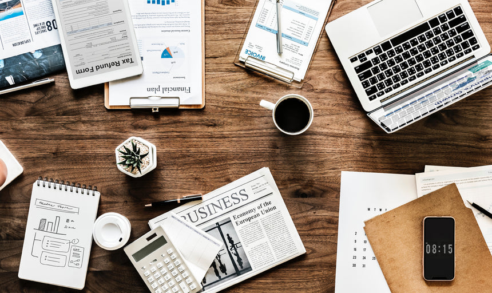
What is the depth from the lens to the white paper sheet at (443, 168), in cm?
97.2
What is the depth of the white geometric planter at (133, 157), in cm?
92.7
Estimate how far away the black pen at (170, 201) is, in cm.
97.5
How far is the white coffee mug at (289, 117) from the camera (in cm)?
93.4
